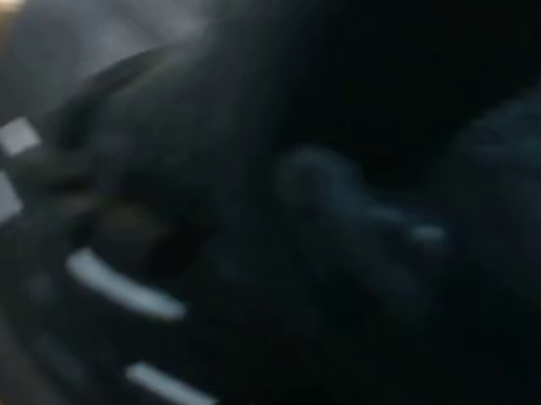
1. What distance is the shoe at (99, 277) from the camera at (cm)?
About 13.0cm
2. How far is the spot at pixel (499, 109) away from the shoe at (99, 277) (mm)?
About 55mm
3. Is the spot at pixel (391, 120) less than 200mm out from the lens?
Yes
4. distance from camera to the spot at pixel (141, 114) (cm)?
About 12.2cm
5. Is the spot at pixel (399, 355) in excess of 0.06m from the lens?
Yes
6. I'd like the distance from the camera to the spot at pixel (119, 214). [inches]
About 5.0in
